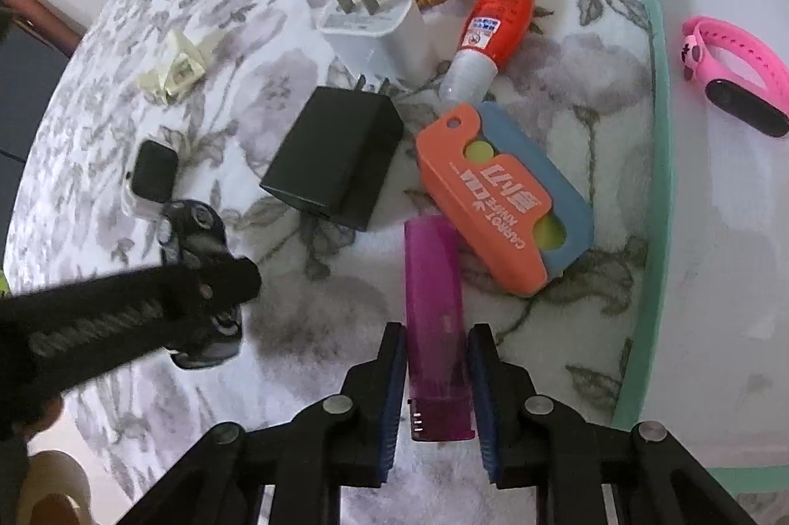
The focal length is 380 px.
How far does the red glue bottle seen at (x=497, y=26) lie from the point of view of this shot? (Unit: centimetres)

14.0 centimetres.

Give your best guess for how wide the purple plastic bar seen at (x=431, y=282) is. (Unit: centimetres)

1.9 centimetres.

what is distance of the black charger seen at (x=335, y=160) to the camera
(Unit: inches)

5.2 inches.

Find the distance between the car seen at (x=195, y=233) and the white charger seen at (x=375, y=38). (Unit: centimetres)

10.7 centimetres.

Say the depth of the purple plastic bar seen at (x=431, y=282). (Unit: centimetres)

12.6 centimetres.

